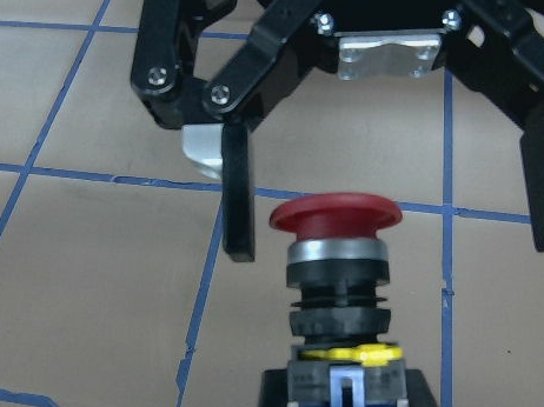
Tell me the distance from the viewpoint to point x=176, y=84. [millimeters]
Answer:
about 159mm
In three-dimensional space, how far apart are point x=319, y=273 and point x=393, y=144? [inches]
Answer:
about 20.0in
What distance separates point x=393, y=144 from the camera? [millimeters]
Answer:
about 623mm
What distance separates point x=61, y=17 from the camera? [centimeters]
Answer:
about 78.1cm
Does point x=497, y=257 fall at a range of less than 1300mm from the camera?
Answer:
yes
